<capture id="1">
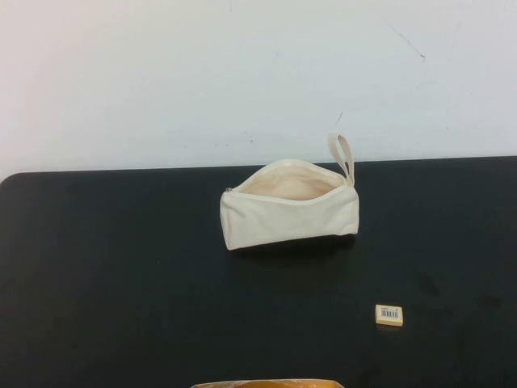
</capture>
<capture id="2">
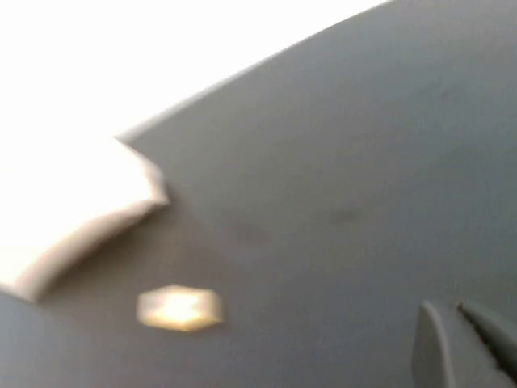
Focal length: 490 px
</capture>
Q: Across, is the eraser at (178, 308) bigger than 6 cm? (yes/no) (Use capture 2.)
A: no
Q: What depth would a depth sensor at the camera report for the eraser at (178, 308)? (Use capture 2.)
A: The z-distance from the camera to the eraser at (178, 308) is 36.9 cm.
